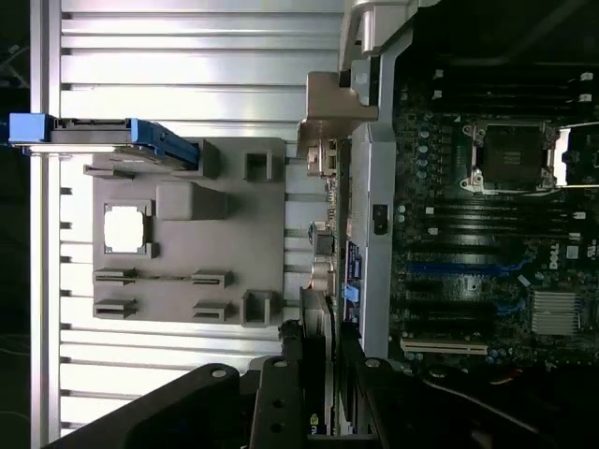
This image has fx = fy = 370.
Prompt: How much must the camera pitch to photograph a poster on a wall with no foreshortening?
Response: 85 deg

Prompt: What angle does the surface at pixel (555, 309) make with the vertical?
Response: 88 deg

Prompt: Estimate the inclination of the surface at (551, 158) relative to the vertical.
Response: 58 deg

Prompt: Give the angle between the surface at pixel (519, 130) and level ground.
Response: 1 deg

